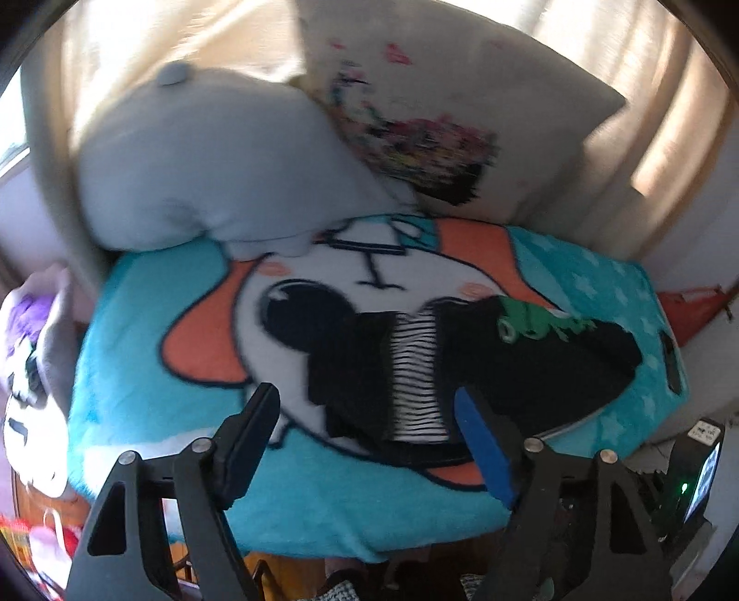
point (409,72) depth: 0.19 m
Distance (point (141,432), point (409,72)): 0.42 m
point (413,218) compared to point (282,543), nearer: point (282,543)
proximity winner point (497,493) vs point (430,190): point (497,493)
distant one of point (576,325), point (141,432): point (576,325)
